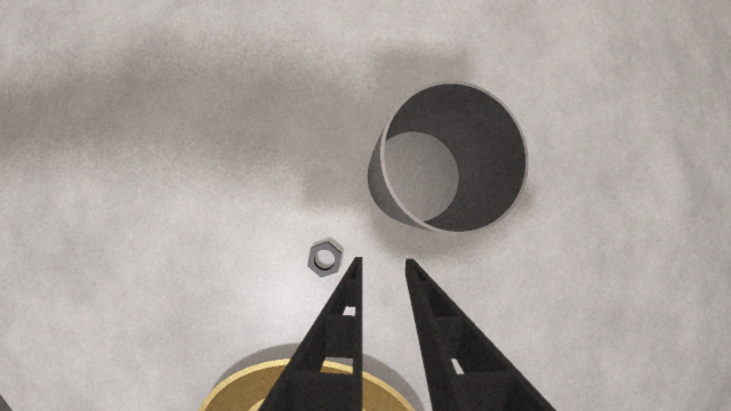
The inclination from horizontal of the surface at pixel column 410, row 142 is 0°.
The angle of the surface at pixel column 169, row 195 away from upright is 90°.
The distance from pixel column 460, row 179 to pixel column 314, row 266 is 107 mm.
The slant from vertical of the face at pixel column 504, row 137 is 0°.
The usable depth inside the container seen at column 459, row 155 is 89 mm.
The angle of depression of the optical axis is 86°.
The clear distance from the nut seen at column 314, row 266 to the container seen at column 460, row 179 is 36 mm.
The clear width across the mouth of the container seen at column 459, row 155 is 61 mm.
